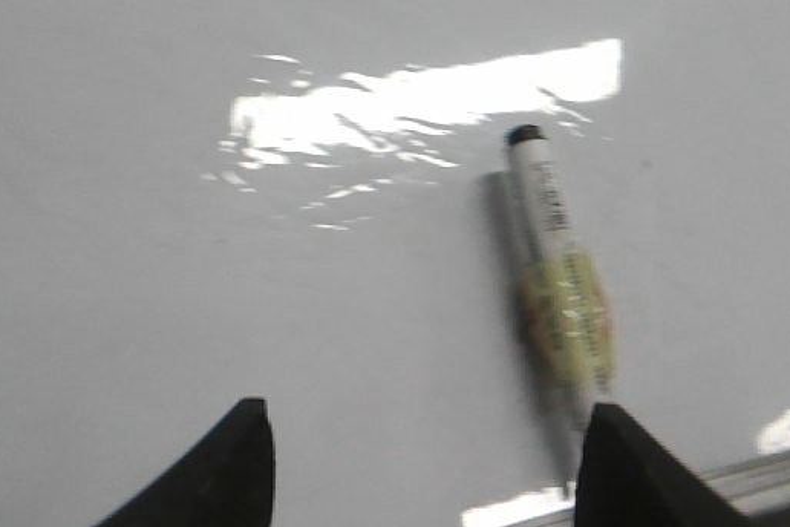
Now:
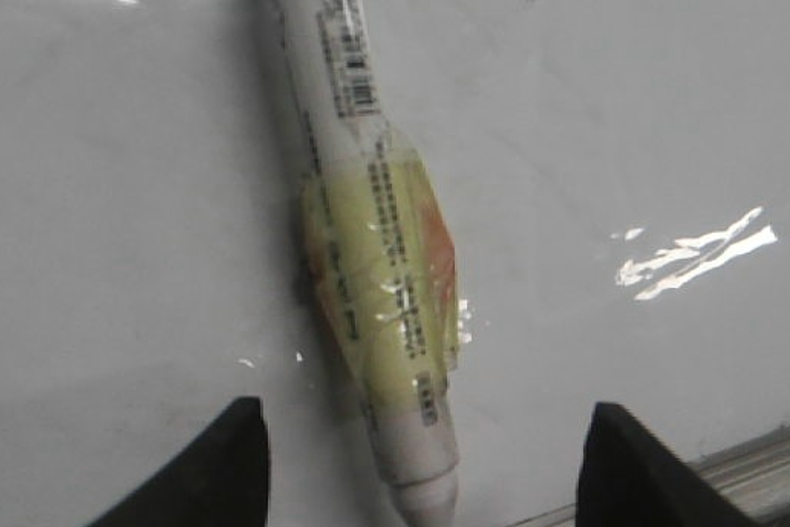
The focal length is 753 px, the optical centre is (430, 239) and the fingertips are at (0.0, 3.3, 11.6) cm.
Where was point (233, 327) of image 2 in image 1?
[480, 355]
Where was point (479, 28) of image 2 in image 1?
[618, 185]
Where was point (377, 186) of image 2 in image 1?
[570, 264]
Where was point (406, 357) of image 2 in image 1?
[588, 355]
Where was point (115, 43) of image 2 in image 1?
[427, 204]
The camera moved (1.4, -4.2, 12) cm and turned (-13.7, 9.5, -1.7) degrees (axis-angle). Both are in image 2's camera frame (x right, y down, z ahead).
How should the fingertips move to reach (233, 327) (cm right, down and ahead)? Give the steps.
Match in image 1: (480, 355)
Lens distortion: small
Corrected for the turn = (480, 355) rotated by (13.7, -9.5, 1.7) degrees = (354, 173)
Parallax in y = 173 - 327 = -154 px
Pixels from centre = 173 - 239 = -66 px
Depth = (focal length · move down - pixels from centre · move ahead) / parallax = (753 · (-4.2) - (-66) · 12) / (-154) = (-3162.6 - (-792)) / (-154) = -2370.6 / (-154) = 15.4 cm
Right of the camera = (x - centre x) · depth / focal length = (233 - 430) · 15.4 / 753 = -4.0 cm
Down from the camera = (y - centre y) · depth / focal length = (327 - 239) · 15.4 / 753 = 1.8 cm
Offset = (right, down, depth) - fingertips = (-4.0, 1.8, 15.4) - (0.0, 3.3, 11.6) = (-4.0, -1.5, 3.8) cm
If I closed now, would that point be between the fingertips? no
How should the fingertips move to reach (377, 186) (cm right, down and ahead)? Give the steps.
Match in image 1: (570, 264)
Lens distortion: small
Corrected for the turn = (570, 264) rotated by (13.7, -9.5, 1.7) degrees = (446, 85)
Parallax in y = 85 - 186 = -101 px
Pixels from centre = 85 - 239 = -154 px
Depth = (focal length · move down - pixels from centre · move ahead) / parallax = (753 · (-4.2) - (-154) · 12) / (-101) = (-3162.6 - (-1848)) / (-101) = -1314.6 / (-101) = 13.0 cm
Right of the camera = (x - centre x) · depth / focal length = (377 - 430) · 13.0 / 753 = -0.9 cm
Down from the camera = (y - centre y) · depth / focal length = (186 - 239) · 13.0 / 753 = -0.9 cm
Offset = (right, down, depth) - fingertips = (-0.9, -0.9, 13.0) - (0.0, 3.3, 11.6) = (-0.9, -4.2, 1.4) cm
If I closed now, would that point be between the fingertips? no
